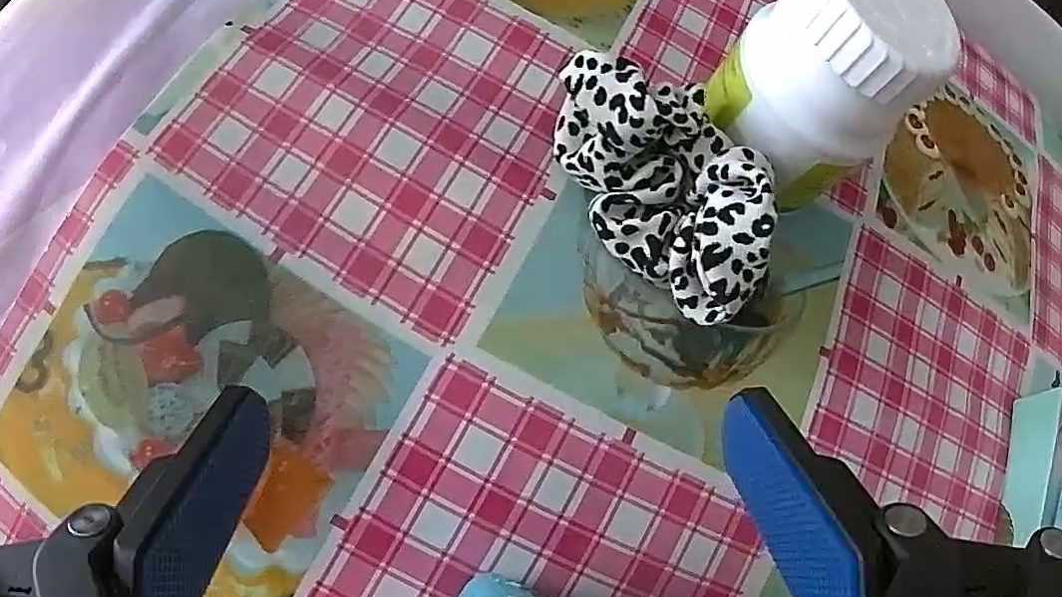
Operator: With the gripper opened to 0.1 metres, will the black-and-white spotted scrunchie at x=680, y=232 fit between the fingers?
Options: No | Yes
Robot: Yes
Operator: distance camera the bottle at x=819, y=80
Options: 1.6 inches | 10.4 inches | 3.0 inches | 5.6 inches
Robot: 5.6 inches
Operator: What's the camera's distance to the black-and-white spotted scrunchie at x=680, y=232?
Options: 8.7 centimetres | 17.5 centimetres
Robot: 17.5 centimetres
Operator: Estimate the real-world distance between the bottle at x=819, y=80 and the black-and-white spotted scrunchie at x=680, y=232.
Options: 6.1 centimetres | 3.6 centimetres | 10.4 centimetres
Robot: 6.1 centimetres
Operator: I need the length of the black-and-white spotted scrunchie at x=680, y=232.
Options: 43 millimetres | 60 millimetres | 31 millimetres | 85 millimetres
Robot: 85 millimetres
